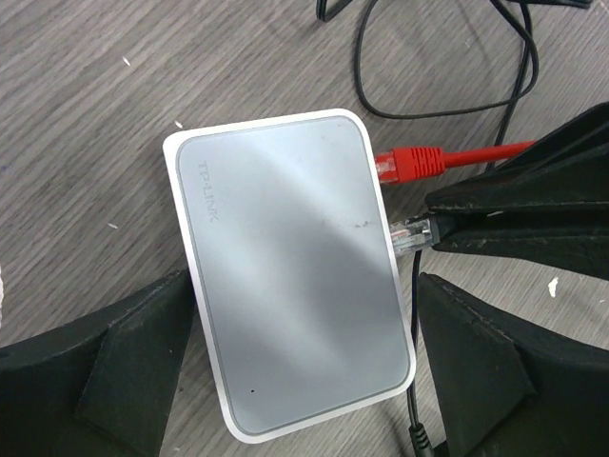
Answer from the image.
**Question:** Check: pixel column 53, row 258 nearer than 300 mm to camera?
**Answer:** yes

**Question:** Which one is less deep in the scene, pixel column 500, row 229 or pixel column 571, row 386?
**Answer:** Pixel column 571, row 386, it seems.

**Question:** How far off is pixel column 571, row 386 from pixel column 459, row 417, in mm?
**Answer:** Roughly 53 mm.

**Question:** what is distance of pixel column 177, row 139 to the camera
In mm, please.
**Answer:** 130 mm from the camera.

**Question:** For the log: distance between pixel column 500, row 229 and pixel column 177, row 139, in mm?
**Answer:** About 113 mm.

